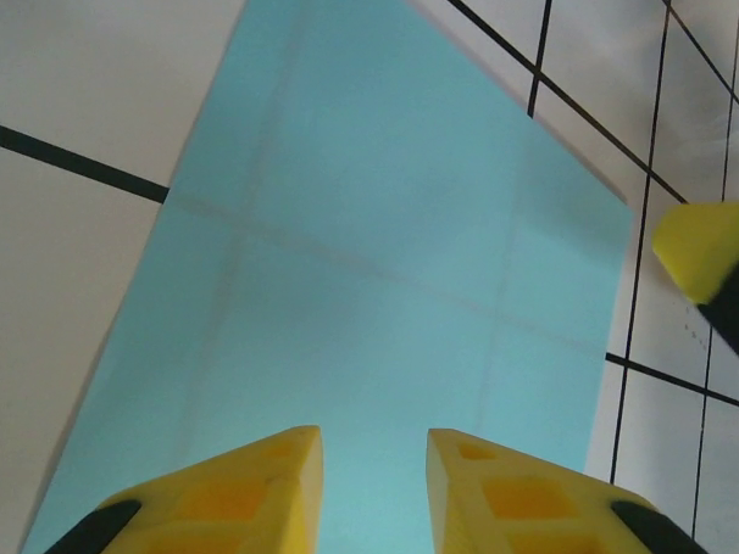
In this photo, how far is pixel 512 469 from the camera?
7.4cm

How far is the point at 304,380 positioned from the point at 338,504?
0.037 m

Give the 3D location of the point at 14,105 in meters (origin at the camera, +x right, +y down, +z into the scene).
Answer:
(-0.069, -0.033, 0.092)

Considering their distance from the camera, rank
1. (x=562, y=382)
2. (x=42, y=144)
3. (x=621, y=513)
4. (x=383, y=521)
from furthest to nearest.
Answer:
(x=562, y=382) > (x=383, y=521) > (x=42, y=144) > (x=621, y=513)

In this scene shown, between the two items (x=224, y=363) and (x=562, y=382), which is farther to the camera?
(x=562, y=382)

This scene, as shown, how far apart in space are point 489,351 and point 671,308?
150 millimetres

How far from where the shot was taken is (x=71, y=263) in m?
0.097

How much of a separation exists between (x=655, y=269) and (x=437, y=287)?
158mm

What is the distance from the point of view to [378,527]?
14.2 centimetres

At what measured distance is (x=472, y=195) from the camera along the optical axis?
0.169 metres

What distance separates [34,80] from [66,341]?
0.052 meters

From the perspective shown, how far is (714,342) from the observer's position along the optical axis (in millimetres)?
296

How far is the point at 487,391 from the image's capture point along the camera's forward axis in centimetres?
17.1

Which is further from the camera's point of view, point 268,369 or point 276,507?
point 268,369

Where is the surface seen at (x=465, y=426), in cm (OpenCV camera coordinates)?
(3.3, 5.1, 16.5)

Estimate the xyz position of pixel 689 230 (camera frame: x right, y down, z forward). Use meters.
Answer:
(0.100, -0.015, 0.151)

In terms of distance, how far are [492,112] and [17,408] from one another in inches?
6.47

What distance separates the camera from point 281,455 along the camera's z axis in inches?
3.08

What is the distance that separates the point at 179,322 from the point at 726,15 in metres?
0.392

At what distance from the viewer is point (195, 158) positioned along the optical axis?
0.369 feet

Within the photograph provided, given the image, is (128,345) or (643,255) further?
(643,255)

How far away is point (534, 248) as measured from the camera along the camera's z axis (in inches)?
7.45

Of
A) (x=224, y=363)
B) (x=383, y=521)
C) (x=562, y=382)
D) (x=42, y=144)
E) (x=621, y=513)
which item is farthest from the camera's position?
(x=562, y=382)
